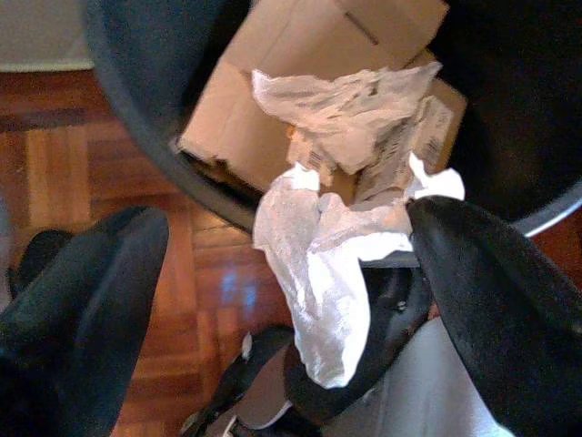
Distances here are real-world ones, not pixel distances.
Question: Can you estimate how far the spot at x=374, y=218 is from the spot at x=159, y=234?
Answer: It's about 6 centimetres.

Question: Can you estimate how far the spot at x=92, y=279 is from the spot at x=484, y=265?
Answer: It's about 7 centimetres.

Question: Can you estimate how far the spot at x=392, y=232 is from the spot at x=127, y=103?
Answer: It's about 12 centimetres.

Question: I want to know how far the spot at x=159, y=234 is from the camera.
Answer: The spot at x=159, y=234 sits about 10 centimetres away.

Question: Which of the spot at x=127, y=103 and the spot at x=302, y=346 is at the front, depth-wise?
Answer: Pretty sure it's the spot at x=302, y=346.

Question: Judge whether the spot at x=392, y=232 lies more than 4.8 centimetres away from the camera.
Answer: yep

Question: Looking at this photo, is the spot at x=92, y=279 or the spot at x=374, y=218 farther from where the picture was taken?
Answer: Farther: the spot at x=374, y=218

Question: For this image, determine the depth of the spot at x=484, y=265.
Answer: It's about 7 centimetres away.

